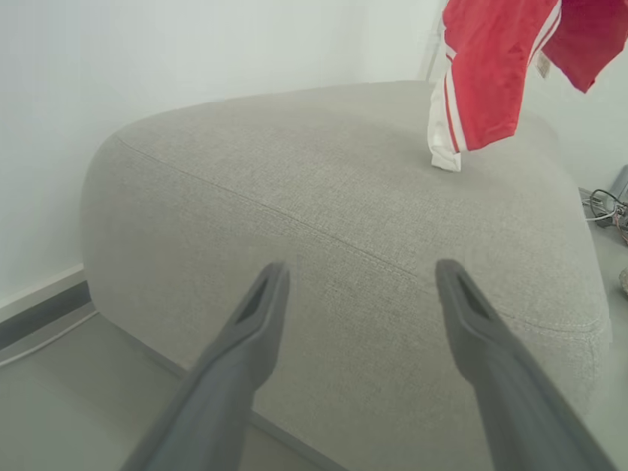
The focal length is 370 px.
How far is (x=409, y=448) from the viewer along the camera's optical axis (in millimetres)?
297

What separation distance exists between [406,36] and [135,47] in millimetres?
1084

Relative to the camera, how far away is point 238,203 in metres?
0.34

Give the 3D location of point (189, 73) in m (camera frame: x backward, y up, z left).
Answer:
(-0.640, 0.268, 0.202)

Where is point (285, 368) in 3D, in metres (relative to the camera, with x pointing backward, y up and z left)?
(-0.340, -0.122, 0.025)

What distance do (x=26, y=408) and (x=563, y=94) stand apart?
161.2 cm

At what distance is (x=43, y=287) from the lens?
58.9 centimetres

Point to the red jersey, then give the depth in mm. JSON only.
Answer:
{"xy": [496, 49], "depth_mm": 280}

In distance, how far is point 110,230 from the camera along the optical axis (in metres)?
0.41

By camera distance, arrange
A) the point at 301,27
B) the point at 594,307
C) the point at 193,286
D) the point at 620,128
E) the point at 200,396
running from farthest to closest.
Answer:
the point at 620,128
the point at 301,27
the point at 193,286
the point at 594,307
the point at 200,396

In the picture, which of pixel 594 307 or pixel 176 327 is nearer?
pixel 594 307

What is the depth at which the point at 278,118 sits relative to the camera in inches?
17.58

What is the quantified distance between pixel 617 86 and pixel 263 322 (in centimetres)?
152.1

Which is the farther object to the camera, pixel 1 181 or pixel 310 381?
pixel 1 181

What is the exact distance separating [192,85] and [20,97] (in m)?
0.26

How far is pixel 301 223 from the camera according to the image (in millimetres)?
314

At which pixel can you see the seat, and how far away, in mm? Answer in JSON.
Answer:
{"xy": [339, 182], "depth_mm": 339}

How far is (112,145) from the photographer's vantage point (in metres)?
0.42

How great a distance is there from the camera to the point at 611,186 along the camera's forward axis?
1192mm
